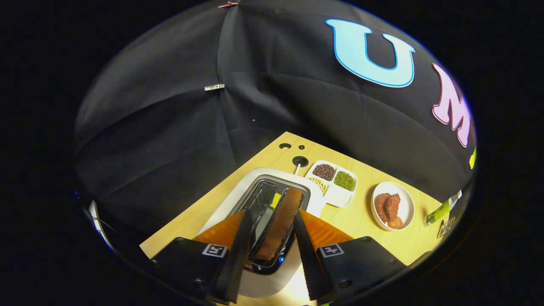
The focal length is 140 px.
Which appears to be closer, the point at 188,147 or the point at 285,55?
the point at 285,55

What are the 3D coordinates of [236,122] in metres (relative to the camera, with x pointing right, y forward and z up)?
(-0.214, 0.726, 0.232)

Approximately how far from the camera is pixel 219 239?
7.8cm

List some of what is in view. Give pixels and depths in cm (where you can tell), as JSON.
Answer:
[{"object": "toaster", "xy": [255, 178], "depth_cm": 19.5}, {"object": "tray", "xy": [340, 195], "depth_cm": 33.1}, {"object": "bread", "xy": [280, 223]}, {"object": "plate", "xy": [404, 199]}, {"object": "bottle", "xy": [440, 211]}, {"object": "wooden table", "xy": [357, 221], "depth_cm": 28.2}]

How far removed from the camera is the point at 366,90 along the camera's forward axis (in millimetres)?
334

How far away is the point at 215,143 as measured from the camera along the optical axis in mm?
707

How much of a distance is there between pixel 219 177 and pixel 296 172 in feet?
1.98

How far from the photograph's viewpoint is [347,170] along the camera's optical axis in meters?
0.41

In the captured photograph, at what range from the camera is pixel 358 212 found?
0.993ft

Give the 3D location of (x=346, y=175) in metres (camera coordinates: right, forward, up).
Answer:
(0.219, 0.391, -0.059)

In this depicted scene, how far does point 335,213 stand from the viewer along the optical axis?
308mm

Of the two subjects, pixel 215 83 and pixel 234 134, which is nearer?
pixel 215 83

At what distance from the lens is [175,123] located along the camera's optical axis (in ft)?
1.50

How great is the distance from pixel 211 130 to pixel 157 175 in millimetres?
383

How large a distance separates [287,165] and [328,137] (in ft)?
0.81

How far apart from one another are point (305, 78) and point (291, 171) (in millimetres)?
390

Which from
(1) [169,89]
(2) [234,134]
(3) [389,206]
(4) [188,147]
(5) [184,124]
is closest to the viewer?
(3) [389,206]

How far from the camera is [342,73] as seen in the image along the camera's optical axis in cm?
34.1
